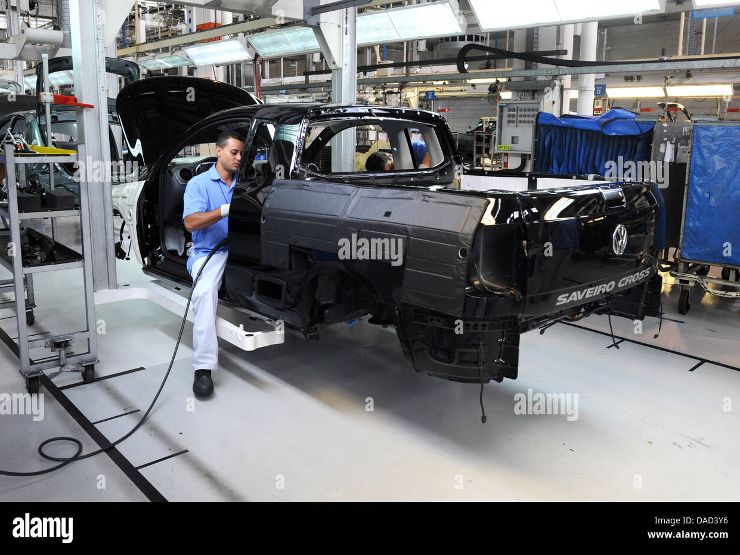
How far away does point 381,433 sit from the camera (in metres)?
3.09

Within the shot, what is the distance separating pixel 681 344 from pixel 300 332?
299 cm

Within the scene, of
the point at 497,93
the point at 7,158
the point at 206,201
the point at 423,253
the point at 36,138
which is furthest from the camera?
the point at 497,93

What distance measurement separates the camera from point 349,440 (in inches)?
118

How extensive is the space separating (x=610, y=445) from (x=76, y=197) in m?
3.40

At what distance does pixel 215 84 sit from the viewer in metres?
5.12

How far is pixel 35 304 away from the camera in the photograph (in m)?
4.99

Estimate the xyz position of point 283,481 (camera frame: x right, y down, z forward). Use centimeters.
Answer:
(-37, 89, 261)

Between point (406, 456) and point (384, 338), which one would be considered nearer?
point (406, 456)

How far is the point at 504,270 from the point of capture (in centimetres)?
244

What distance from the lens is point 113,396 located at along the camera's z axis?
3499mm

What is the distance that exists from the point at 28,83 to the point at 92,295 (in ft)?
51.2

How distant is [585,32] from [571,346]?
25.0 ft

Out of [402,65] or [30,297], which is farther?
[402,65]

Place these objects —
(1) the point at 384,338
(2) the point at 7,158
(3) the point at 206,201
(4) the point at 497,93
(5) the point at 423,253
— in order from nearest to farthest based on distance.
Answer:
(5) the point at 423,253 → (2) the point at 7,158 → (3) the point at 206,201 → (1) the point at 384,338 → (4) the point at 497,93

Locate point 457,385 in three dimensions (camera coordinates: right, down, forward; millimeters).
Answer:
(538, 666, 3695)

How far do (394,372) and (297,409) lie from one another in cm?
78

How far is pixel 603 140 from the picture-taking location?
6671mm

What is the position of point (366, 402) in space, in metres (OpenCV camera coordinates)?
(-0.02, 0.72, 3.44)

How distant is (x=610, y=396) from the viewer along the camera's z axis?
11.7 ft

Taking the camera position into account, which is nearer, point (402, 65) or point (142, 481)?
point (142, 481)

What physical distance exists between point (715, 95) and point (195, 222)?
337 inches

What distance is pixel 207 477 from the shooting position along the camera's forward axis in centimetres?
264
